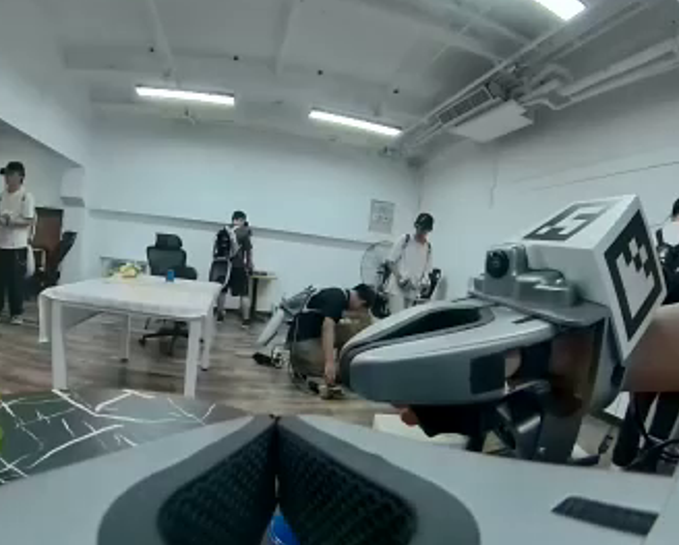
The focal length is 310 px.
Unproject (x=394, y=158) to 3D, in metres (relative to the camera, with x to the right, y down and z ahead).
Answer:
(0.988, -1.955, 5.315)

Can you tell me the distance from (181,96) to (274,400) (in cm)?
356.5

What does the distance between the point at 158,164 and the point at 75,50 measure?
6.598 ft

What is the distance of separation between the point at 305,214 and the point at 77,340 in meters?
3.581

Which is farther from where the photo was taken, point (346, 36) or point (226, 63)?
point (226, 63)

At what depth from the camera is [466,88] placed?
3.017m

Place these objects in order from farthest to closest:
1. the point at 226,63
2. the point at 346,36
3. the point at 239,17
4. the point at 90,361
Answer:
the point at 226,63 > the point at 346,36 > the point at 239,17 > the point at 90,361

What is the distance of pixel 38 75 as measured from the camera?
209.5 cm

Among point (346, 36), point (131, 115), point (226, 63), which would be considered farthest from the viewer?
point (131, 115)

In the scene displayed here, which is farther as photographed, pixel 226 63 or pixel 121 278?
pixel 226 63

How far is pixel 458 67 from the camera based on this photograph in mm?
3064

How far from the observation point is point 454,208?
4.599 meters

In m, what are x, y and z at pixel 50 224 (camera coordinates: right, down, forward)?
(-4.356, -0.734, 3.486)

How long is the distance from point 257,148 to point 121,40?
2475 mm

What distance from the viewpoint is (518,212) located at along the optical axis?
352.8 centimetres

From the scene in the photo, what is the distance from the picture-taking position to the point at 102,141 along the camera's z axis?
3.738 metres

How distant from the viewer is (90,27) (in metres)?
2.121

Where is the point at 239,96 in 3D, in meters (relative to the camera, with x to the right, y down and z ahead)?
(-1.333, -2.512, 3.894)

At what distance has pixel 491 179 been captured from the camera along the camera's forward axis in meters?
3.964

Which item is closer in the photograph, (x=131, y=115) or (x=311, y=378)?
(x=311, y=378)

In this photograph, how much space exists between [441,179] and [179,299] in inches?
178.08

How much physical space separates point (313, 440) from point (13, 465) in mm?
476

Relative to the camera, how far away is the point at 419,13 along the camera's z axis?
213.5cm
